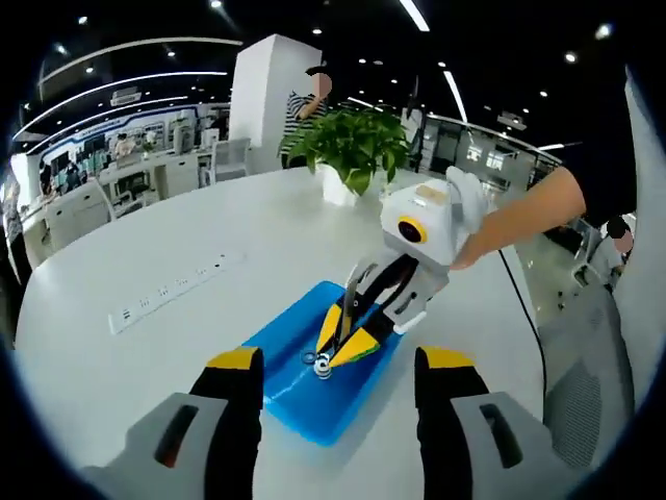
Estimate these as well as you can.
Pixel (459, 140) — depth (m)? Number only. 4.744
Find the distance between pixel (205, 328) and the camera. Give it in m. Number only. 0.246
Could you work out the distance between pixel (512, 258) and pixel (459, 140) (m)? Number only. 5.886
Pixel (191, 95) from pixel (240, 333), distance (m)? Number only. 5.975
Checking: how far is pixel (240, 333) from my camera right now (m)? Number only. 0.252
